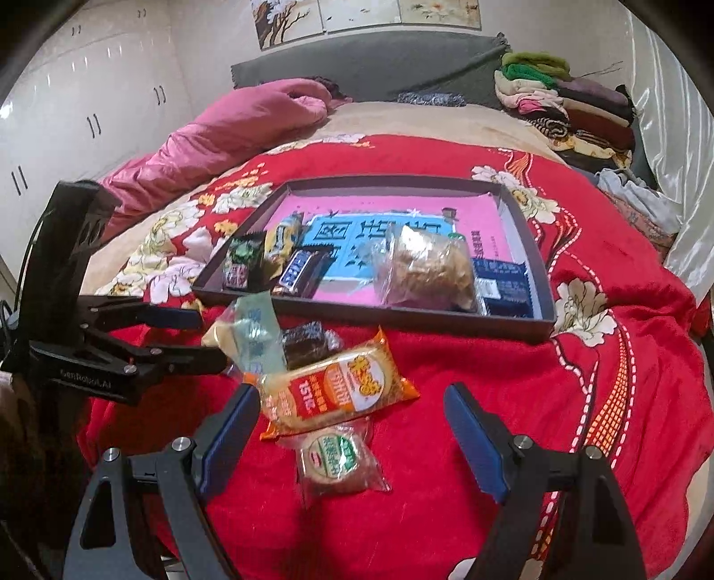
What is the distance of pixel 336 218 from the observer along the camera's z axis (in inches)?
12.40

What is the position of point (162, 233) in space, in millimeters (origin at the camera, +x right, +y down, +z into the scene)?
(-297, -122, 334)

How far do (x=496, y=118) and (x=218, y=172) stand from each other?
1190 millimetres

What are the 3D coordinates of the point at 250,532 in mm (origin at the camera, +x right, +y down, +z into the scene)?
(-62, 131, 115)

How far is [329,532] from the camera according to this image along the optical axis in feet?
0.379

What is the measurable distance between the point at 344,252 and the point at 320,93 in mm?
1329

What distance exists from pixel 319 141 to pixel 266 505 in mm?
713

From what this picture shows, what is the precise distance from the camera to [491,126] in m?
0.732

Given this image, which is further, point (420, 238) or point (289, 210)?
point (289, 210)

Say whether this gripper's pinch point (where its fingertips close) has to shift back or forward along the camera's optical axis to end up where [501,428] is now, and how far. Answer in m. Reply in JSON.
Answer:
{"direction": "back", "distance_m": 0.052}

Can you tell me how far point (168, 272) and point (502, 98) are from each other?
1.970 m

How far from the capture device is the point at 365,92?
4.859 ft

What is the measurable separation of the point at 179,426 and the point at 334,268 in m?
0.192

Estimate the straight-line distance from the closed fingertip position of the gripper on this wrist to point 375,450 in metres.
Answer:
0.051

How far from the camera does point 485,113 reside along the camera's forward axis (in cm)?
101.9

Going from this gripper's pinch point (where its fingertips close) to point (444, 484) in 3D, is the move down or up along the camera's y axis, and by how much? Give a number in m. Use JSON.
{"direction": "down", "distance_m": 0.059}

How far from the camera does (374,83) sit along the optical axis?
1.419 metres

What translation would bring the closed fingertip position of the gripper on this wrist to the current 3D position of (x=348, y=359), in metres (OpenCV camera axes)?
(-0.005, -0.008, 0.034)

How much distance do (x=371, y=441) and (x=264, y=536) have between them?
0.091 m

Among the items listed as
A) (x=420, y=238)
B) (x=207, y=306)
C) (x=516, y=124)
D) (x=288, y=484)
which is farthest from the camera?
(x=516, y=124)

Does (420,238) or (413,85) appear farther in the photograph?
(413,85)

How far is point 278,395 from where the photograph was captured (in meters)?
0.158

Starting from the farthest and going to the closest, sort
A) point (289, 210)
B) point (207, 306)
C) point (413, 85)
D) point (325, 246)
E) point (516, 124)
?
1. point (413, 85)
2. point (516, 124)
3. point (289, 210)
4. point (325, 246)
5. point (207, 306)

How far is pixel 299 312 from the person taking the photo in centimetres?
19.7

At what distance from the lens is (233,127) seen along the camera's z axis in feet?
1.960

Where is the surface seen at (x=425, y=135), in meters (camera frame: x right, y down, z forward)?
(0.194, -0.477, 0.611)
